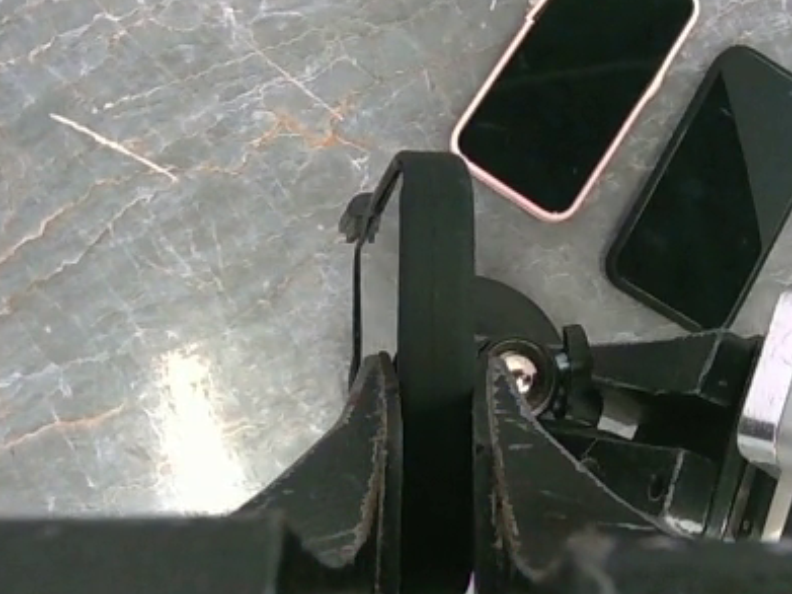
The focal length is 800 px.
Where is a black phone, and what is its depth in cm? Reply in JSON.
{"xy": [724, 185], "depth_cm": 42.6}
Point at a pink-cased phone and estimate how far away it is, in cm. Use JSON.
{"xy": [576, 76], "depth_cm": 41.6}
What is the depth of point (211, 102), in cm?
40.3
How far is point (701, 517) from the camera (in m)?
0.215
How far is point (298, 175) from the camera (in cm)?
40.7
